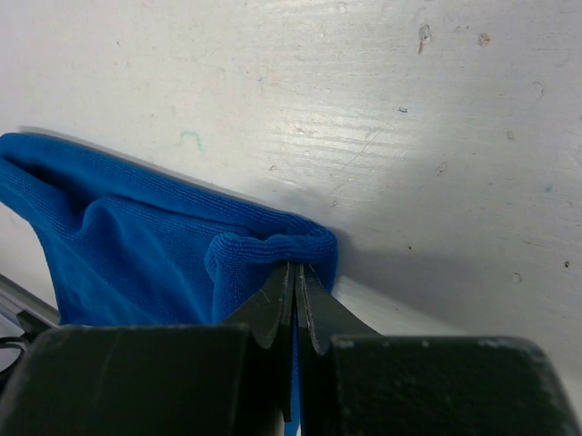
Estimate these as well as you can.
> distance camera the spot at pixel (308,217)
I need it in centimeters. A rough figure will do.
15 centimeters
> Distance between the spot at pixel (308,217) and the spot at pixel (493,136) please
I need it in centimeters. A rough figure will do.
7 centimeters
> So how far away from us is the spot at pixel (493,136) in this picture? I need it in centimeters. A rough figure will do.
10 centimeters
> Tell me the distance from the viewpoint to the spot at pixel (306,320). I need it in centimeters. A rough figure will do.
8 centimeters
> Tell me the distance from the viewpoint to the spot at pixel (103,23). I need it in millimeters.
160 millimeters
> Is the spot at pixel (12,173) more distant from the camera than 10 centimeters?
Yes
